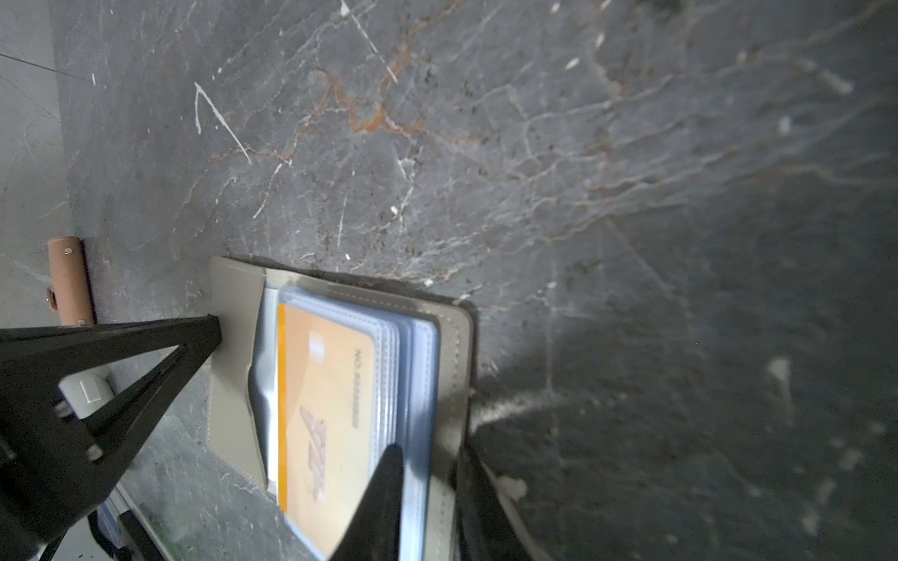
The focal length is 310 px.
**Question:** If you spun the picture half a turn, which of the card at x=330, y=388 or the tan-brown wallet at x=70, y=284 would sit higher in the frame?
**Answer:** the card

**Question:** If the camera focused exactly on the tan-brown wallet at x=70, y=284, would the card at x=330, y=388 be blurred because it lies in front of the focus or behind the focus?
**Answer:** in front of the focus

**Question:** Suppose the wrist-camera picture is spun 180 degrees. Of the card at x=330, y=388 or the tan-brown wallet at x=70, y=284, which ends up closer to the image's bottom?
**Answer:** the tan-brown wallet

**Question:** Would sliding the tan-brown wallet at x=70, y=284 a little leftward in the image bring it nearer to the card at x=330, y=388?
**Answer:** no

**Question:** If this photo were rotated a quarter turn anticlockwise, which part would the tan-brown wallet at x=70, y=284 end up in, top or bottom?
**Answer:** bottom

